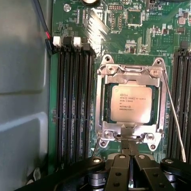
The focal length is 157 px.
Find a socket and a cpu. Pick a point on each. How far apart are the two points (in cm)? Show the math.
Socket: at (128, 70), depth: about 16.5 cm
Cpu: at (131, 104), depth: about 16.5 cm
Difference across the image: about 3.5 cm
Depth difference = 16.5 - 16.5 = 0.0 cm
Distance = sqrt(difference across the image^2 + depth difference^2) = sqrt(3.5^2 + 0.0^2) = 3.5 cm
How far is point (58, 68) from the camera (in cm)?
16.8
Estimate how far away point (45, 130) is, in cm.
17.5
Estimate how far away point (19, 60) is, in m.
0.12
